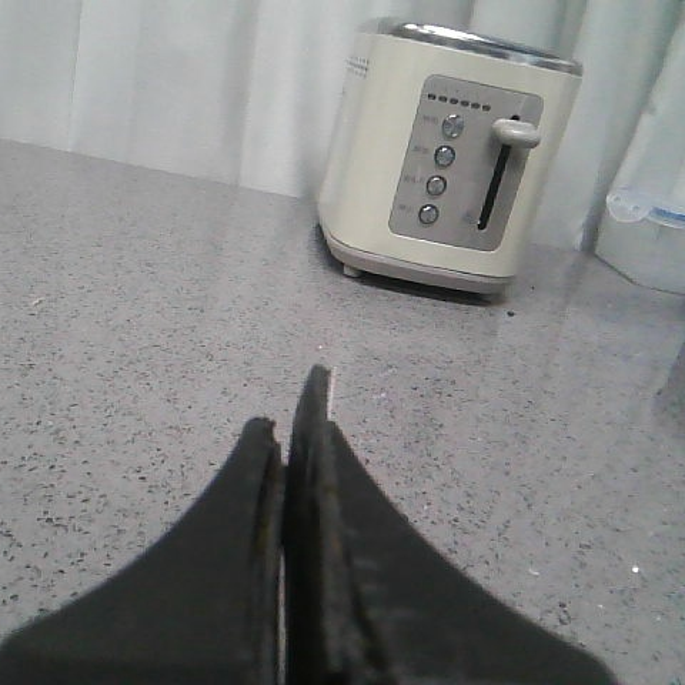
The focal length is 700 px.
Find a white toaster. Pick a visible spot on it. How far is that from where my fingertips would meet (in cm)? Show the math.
Where the fingertips would meet: at (294, 513), depth ≈ 11.6 cm
White toaster: at (454, 117), depth ≈ 46.9 cm
Ahead = object depth - fingertip depth = 46.9 - 11.6 = 35.3 cm
Right of the fingertips ≈ 10.5 cm
Down from the fingertips ≈ -16.3 cm
Total distance = √(ahead² + right² + down²) = √(35.3² + 10.5² + (-16.3)²) = 40.3 cm
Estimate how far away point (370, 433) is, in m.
0.32
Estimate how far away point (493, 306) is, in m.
0.54
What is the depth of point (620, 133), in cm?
73.3
